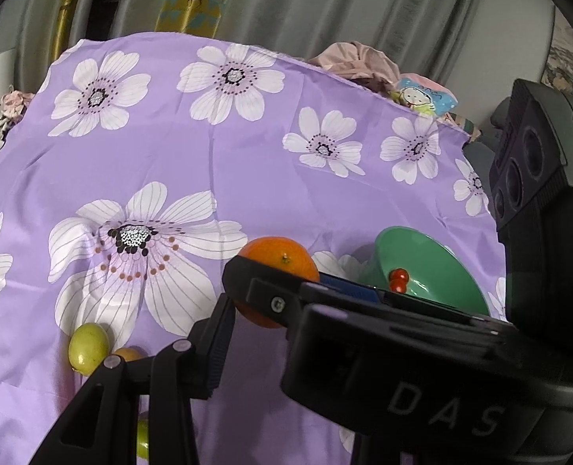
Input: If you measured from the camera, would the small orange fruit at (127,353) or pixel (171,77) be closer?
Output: the small orange fruit at (127,353)
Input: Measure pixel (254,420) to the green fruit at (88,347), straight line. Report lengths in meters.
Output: about 0.139 meters
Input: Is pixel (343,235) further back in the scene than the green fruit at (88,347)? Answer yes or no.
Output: yes
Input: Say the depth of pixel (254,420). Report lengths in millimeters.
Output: about 147 millimeters
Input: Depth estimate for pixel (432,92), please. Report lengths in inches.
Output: about 23.2 inches
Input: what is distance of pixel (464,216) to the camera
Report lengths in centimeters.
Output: about 61.5 centimeters
